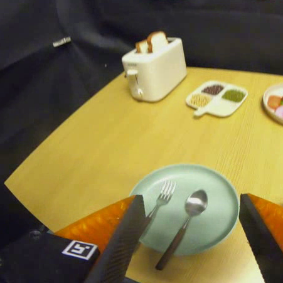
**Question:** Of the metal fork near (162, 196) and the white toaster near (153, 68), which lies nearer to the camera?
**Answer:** metal fork

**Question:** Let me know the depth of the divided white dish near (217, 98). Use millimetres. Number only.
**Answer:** 561

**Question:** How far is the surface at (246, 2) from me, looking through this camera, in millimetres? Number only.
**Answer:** 440

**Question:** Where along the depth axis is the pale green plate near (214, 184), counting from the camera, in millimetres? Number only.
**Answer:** 372

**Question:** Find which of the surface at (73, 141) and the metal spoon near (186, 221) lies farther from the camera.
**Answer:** surface at (73, 141)

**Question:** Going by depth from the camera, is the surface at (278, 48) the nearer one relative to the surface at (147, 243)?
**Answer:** no

